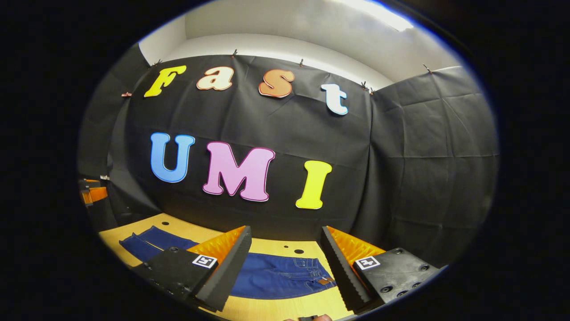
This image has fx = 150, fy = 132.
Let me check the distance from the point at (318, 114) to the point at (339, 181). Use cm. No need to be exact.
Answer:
43cm
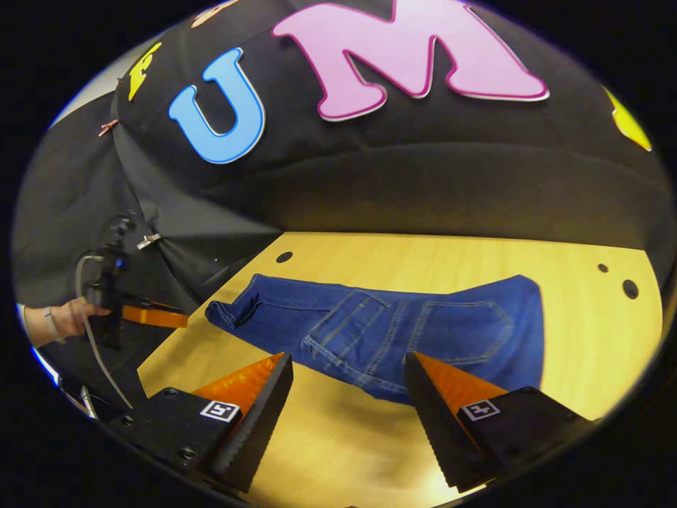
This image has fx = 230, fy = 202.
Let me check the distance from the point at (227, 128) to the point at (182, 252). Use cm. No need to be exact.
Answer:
79cm
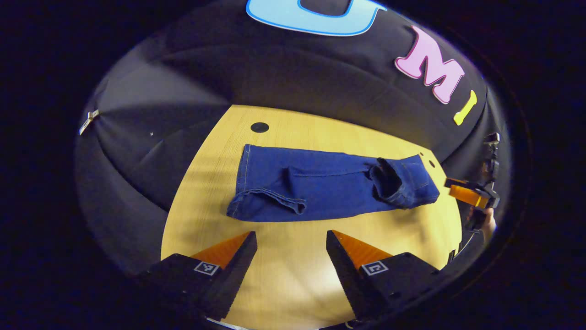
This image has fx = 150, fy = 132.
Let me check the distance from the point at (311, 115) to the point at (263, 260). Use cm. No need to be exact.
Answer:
52cm
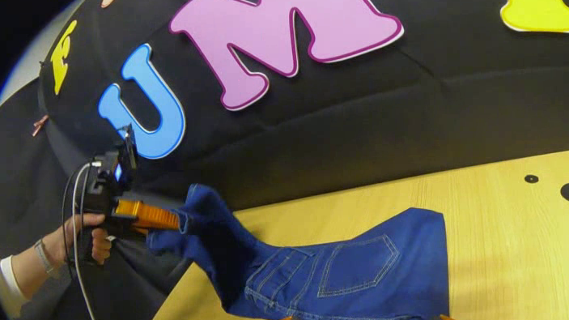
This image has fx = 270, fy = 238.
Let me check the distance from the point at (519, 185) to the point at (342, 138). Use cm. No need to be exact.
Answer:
34cm
